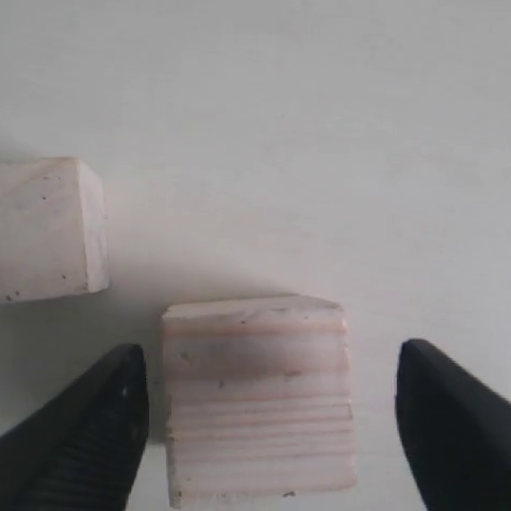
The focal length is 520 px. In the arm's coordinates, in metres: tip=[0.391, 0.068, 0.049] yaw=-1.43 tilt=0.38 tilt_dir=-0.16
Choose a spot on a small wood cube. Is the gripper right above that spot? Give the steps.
Small wood cube: at (17, 231)
Spot straight below the gripper: (261, 363)
Offset right in the image ≈ -0.066 m
Offset up in the image ≈ 0.034 m
Image right, in the arm's axes = (cos(yaw), sin(yaw)) = (cos(-1.43), sin(-1.43)) = (0.140, -0.990)
Image up, in the arm's axes = (-sin(yaw), cos(yaw)) = (0.990, 0.140)
Move = offset right * image right + offset up * image up = -0.066 * (0.140, -0.990) + 0.034 * (0.990, 0.140) = (0.024, 0.070) m
Target = tip + move = (0.391, 0.068) + (0.024, 0.070) = (0.415, 0.138) m
Length of the move = sqrt(0.024^2 + 0.070^2) = 0.074 m
Lined up (within 0.02 m)? 0.074 >= 0.02, so no
